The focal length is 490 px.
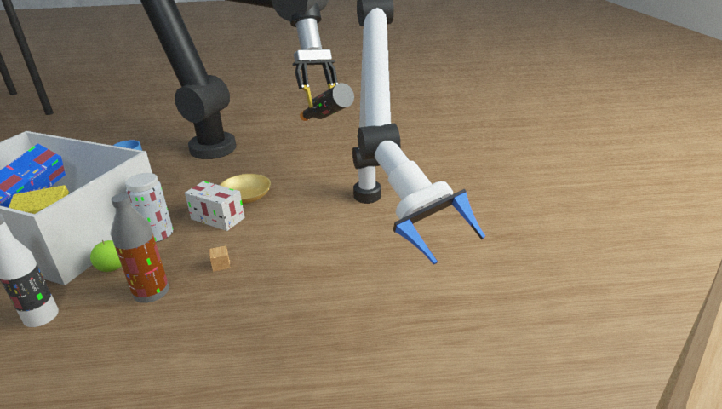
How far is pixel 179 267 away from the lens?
1.063 m

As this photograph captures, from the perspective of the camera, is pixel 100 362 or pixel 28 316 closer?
pixel 100 362

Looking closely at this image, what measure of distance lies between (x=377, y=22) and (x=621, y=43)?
2124 mm

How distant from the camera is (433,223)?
1.179 metres

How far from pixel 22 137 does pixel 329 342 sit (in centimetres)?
101.6

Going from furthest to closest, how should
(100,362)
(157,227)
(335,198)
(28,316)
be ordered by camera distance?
(335,198) > (157,227) > (28,316) > (100,362)

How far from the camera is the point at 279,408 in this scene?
0.761 metres

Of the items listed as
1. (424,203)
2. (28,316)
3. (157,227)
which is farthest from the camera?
(157,227)

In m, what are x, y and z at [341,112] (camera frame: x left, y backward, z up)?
(0.071, -1.817, 0.341)

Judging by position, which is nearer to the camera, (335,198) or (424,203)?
(424,203)

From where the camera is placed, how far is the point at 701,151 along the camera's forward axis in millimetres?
1461

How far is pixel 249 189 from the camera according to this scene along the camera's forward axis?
1337 millimetres

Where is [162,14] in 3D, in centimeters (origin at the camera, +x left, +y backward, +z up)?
(54.4, -134.8, 52.0)

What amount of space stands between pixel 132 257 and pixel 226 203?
28.0 centimetres

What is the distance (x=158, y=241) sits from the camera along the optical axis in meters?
1.147

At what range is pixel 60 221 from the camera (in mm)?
989

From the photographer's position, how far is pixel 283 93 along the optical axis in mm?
2014

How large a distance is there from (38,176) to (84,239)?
0.770 ft

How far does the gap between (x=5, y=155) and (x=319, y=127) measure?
89.4 cm

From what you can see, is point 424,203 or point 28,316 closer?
point 424,203

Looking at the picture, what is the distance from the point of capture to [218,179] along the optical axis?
140.0 centimetres

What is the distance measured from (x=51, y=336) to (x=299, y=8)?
0.919 m

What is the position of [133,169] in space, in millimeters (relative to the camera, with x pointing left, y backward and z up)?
(529, -1145, 80)
